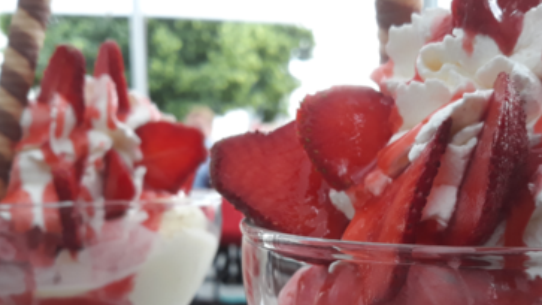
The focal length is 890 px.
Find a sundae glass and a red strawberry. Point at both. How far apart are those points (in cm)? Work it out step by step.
Sundae glass: at (91, 262), depth ≈ 33.9 cm
Red strawberry: at (396, 220), depth ≈ 22.2 cm
Gap in the image plane ≈ 10.6 cm
Depth gap = 33.9 - 22.2 = 11.7 cm
Distance = √(gap in the image plane² + depth gap²) = √(10.6² + 11.7²) = 15.8 cm
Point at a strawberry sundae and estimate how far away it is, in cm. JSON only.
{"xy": [477, 242], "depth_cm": 22.3}
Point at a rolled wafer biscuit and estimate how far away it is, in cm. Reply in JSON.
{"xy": [11, 91], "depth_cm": 37.8}
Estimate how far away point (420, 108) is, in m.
0.256
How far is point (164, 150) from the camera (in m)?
0.398
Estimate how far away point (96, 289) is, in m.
0.343
